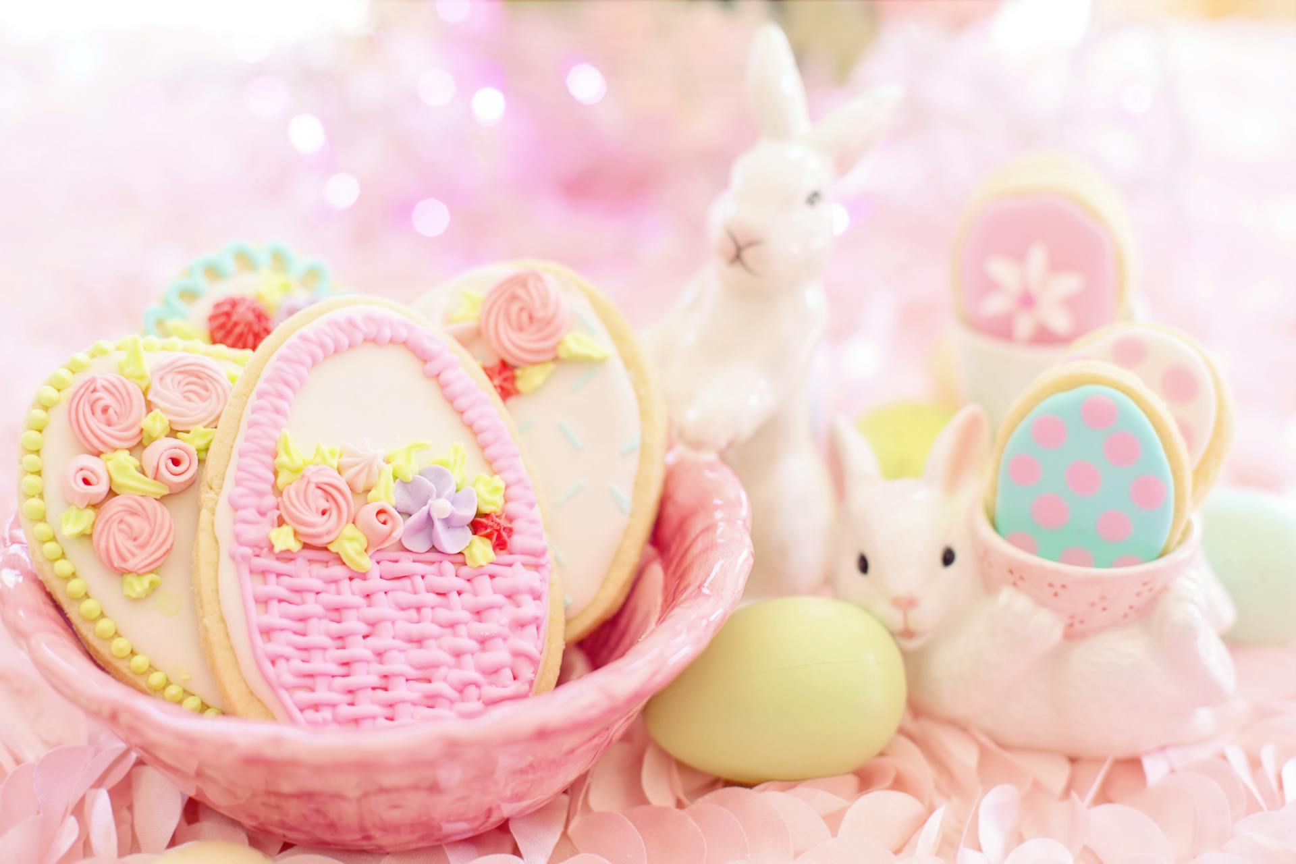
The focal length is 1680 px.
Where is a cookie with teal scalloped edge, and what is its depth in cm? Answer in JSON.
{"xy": [239, 294], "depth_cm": 45.9}
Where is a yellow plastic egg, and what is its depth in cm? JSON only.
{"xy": [784, 693], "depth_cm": 42.1}
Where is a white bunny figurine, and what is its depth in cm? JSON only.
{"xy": [769, 319], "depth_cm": 47.9}
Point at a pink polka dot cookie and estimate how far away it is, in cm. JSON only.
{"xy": [1091, 469], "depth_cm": 41.8}
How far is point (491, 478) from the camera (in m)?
0.410
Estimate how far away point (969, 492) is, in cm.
46.2
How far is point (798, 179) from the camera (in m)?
0.468
